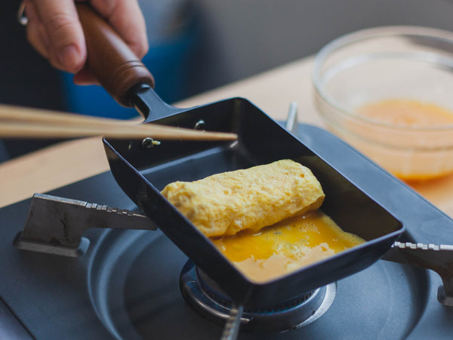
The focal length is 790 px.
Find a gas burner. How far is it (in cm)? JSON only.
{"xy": [252, 317], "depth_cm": 52.2}
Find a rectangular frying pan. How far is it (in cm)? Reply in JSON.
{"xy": [223, 158], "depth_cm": 61.7}
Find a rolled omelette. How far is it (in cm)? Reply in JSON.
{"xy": [246, 197], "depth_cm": 53.1}
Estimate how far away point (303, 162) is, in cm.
56.8
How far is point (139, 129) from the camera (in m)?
0.51
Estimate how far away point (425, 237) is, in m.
0.57
